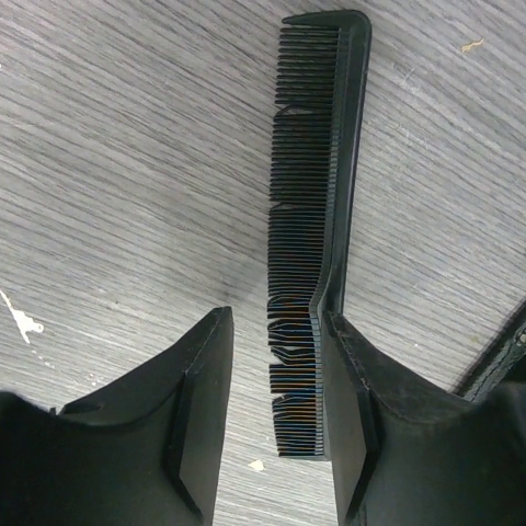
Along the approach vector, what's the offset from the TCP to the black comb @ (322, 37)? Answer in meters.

approximately 0.028 m

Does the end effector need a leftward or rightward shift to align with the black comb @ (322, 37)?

right

